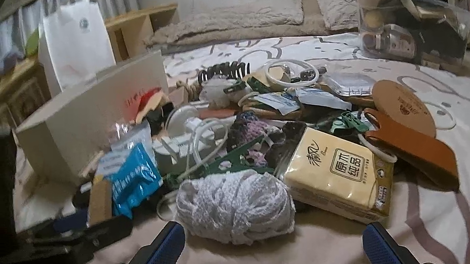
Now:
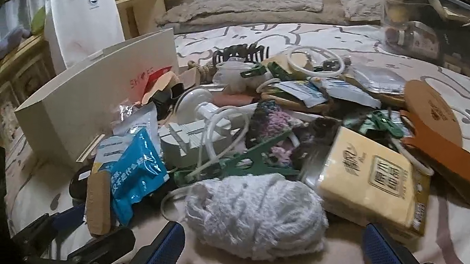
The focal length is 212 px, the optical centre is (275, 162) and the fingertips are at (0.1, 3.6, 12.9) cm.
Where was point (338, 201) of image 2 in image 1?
[304, 190]
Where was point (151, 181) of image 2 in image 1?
[147, 187]
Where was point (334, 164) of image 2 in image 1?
[298, 158]
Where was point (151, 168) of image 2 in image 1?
[147, 175]
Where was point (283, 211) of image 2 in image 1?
[254, 197]
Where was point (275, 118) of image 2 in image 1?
[252, 126]
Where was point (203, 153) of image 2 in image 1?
[190, 159]
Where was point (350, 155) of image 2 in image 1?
[313, 150]
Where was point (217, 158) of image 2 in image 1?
[202, 162]
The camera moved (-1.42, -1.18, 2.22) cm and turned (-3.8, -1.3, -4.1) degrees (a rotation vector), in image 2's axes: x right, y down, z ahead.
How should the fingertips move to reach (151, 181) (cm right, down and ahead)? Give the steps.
Match in image 1: (147, 187)
Lens distortion: large, but it mostly cancels out here
Without the rotation = (147, 187) rotated by (3.8, 1.3, 4.1) degrees = (153, 164)
Shift in y = 164 − 181 = -17 px
Pixels from centre = 164 − 162 = 2 px
Depth = (focal length × move down − pixels from centre × move ahead) ÷ shift = (212 × (-1.18) − 2 × 2.22) ÷ (-17) = (-250.16 − 4.44) ÷ (-17) = -254.6 ÷ (-17) = 15.0 cm
Right of the camera ≈ -10.1 cm
Down from the camera ≈ 1.5 cm
From the fingertips = (right, down, depth) − fingertips = (-10.1, 1.5, 15.0) − (0.1, 3.6, 12.9) = (-10.2, -2.1, 2.1) cm
Between the fingers? no
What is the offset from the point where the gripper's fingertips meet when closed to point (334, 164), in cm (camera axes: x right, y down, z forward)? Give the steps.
Match in image 1: (298, 158)
Lens distortion: small
Without the rotation = (298, 158) rotated by (3.8, 1.3, 4.1) degrees = (304, 146)
Shift in x = 304 − 334 = -30 px
Pixels from centre = 304 − 275 = 29 px
Depth = (focal length × move right − pixels from centre × move ahead) ÷ shift = (212 × (-1.42) − 29 × 2.22) ÷ (-30) = (-301.04 − 64.38) ÷ (-30) = -365.42 ÷ (-30) = 12.2 cm
Right of the camera = (x − centre x) × depth ÷ focal length = (334 − 275) × 12.2 ÷ 212 = 3.4 cm
Down from the camera = (y − centre y) × depth ÷ focal length = (164 − 162) × 12.2 ÷ 212 = 0.1 cm
From the fingertips = (right, down, depth) − fingertips = (3.4, 0.1, 12.2) − (0.1, 3.6, 12.9) = (3.3, -3.5, -0.7) cm
Between the fingers? no
